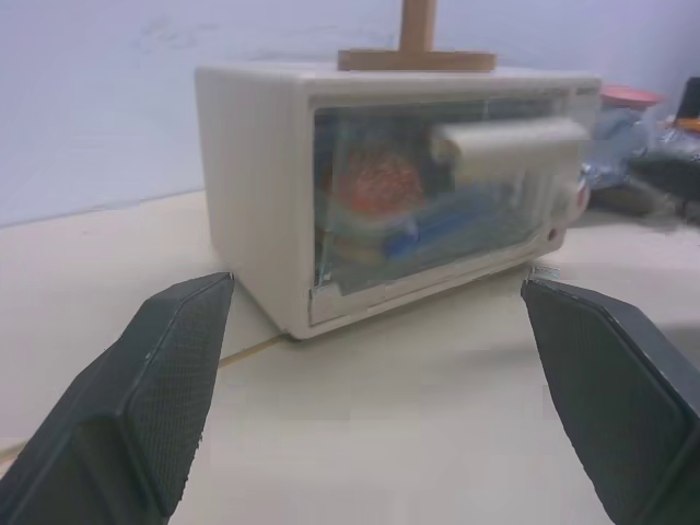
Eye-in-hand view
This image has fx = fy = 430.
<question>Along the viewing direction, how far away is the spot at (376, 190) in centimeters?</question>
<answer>28.2 cm</answer>
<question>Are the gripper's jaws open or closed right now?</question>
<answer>The gripper is open, with a wide gap between its two dark fingers.</answer>
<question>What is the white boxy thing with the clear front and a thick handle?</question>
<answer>It looks like a small toaster oven.</answer>
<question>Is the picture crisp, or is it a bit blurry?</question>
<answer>A bit blurry</answer>
